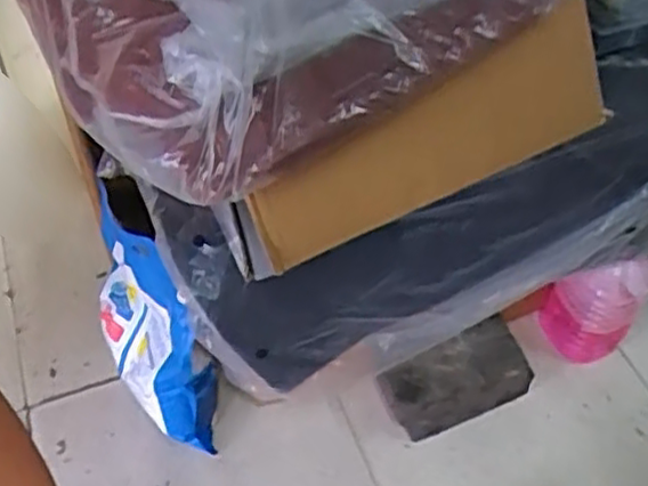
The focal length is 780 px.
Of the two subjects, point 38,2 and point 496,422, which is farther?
point 496,422

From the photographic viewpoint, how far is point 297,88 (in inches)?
32.84

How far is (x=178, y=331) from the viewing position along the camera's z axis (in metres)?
1.339

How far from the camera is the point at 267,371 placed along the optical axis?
1217mm

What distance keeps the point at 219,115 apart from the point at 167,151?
6.4 centimetres

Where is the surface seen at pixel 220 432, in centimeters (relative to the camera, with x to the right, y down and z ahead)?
(-21.5, 39.5, 160.9)

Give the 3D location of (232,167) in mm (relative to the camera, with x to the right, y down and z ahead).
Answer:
(-92, -76, 777)

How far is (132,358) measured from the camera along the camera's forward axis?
1.551 metres

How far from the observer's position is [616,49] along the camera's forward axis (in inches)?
51.93

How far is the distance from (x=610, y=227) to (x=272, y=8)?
2.217 feet

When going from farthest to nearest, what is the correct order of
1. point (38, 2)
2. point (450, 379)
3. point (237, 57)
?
point (450, 379) → point (38, 2) → point (237, 57)

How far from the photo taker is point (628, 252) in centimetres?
145.2

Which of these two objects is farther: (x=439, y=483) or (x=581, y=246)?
(x=439, y=483)

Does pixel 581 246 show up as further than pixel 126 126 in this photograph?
Yes

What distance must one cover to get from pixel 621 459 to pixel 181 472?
0.888 meters

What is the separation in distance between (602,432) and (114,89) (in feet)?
4.132

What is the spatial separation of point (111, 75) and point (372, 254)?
1.673 ft

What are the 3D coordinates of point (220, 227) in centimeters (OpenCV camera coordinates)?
(-15.5, -2.3, 116.0)

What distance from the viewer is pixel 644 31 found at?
1.257 meters

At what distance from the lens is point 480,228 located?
117.2cm

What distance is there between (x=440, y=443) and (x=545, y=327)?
1.330ft

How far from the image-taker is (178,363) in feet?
4.475

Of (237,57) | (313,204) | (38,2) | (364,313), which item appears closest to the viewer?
(237,57)
